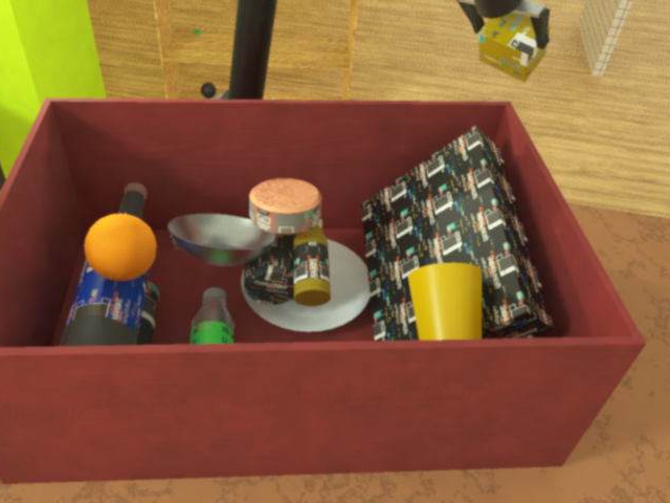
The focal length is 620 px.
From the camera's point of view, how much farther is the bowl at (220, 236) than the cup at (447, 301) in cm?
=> 16.0 centimeters.
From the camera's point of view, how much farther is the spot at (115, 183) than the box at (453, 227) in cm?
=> 12.5 centimeters.
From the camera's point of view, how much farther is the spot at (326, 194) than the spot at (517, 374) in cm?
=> 33.9 centimeters.
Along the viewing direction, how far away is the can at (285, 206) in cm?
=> Close to 69.6 centimeters.
